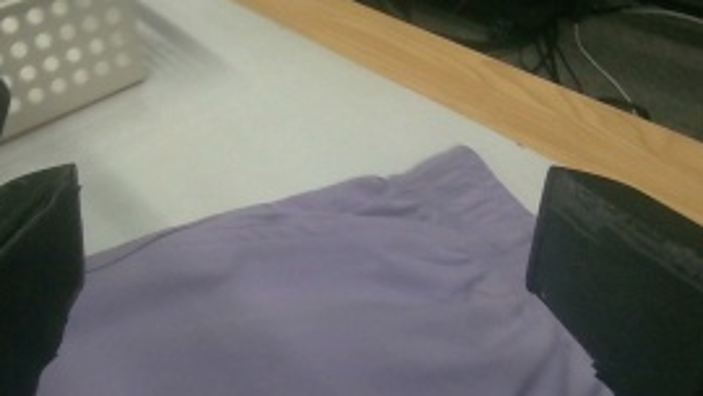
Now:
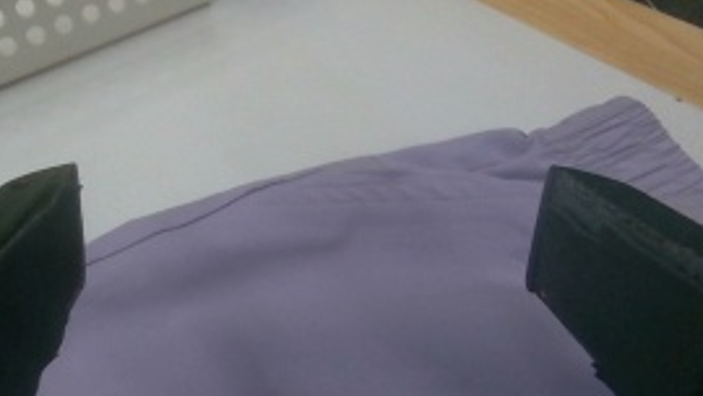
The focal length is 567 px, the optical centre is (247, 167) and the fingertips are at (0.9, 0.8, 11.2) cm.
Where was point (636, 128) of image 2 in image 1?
[469, 170]
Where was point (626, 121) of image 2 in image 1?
[461, 165]
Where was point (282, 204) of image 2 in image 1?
[184, 245]
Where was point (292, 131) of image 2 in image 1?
[200, 186]
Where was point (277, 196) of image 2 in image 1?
[180, 239]
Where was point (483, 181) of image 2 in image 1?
[344, 219]
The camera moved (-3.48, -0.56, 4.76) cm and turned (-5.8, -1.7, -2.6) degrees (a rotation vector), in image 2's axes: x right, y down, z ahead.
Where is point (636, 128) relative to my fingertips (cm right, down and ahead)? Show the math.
Same point in image 1: (469, 170)
Lens distortion: small
Corrected for the turn = (469, 170) rotated by (5.8, 1.7, 2.6) degrees = (490, 123)
Shift in x = 490 − 636 = -146 px
Pixels from centre = 490 − 247 = 243 px
Depth = (focal length × move right − pixels from centre × move ahead) ÷ shift = (567 × (-3.48) − 243 × 4.76) ÷ (-146) = (-1973.16 − 1156.68) ÷ (-146) = -3129.84 ÷ (-146) = 21.4 cm
Right of the camera = (x − centre x) × depth ÷ focal length = (636 − 247) × 21.4 ÷ 567 = 14.7 cm
Down from the camera = (y − centre y) × depth ÷ focal length = (128 − 167) × 21.4 ÷ 567 = -1.5 cm
Offset = (right, down, depth) − fingertips = (14.7, -1.5, 21.4) − (0.9, 0.8, 11.2) = (13.8, -2.3, 10.2) cm
Between the fingers? no
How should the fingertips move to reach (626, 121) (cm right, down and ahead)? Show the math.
Same point in image 1: (461, 165)
Lens distortion: small
Corrected for the turn = (461, 165) rotated by (5.8, 1.7, 2.6) degrees = (483, 117)
Shift in x = 483 − 626 = -143 px
Pixels from centre = 483 − 247 = 236 px
Depth = (focal length × move right − pixels from centre × move ahead) ÷ shift = (567 × (-3.48) − 236 × 4.76) ÷ (-143) = (-1973.16 − 1123.36) ÷ (-143) = -3096.52 ÷ (-143) = 21.7 cm
Right of the camera ≈ 14.7 cm
Down from the camera ≈ -1.8 cm
Offset = (right, down, depth) − fingertips = (14.7, -1.8, 21.7) − (0.9, 0.8, 11.2) = (13.8, -2.6, 10.5) cm
Between the fingers? no
